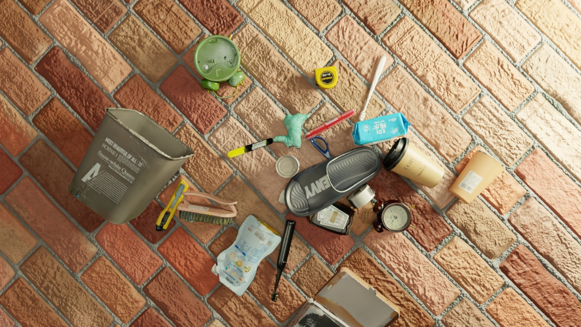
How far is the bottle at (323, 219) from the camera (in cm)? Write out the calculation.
Opposite edges: (279, 198), (352, 223)
True size across the view ≈ 19.6 cm
Size in pixels = √((352 − 279)² + (223 − 198)²) = 77 px
Focal length ≈ 420 px
Distance = focal length × true size ÷ size in pixels = 420 × 19.6 ÷ 77 = 106.9 cm
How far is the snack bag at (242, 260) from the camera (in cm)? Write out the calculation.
Opposite edges: (267, 225), (222, 284)
True size across the view ≈ 18.9 cm
Size in pixels = √((267 − 222)² + (284 − 225)²) = 74 px
Distance = focal length × true size ÷ size in pixels = 420 × 18.9 ÷ 74 = 107.3 cm
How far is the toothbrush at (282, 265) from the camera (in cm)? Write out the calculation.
Opposite edges: (291, 220), (272, 300)
True size across the view ≈ 21.3 cm
Size in pixels = √((291 − 272)² + (300 − 220)²) = 82 px
Distance = focal length × true size ÷ size in pixels = 420 × 21.3 ÷ 82 = 109.1 cm
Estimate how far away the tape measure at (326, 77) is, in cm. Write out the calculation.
Opposite edges: (315, 77), (337, 77)
True size across the view ≈ 5.9 cm
Size in pixels = 337 − 315 = 22 px
Distance = focal length × true size ÷ size in pixels = 420 × 5.9 ÷ 22 = 112.6 cm
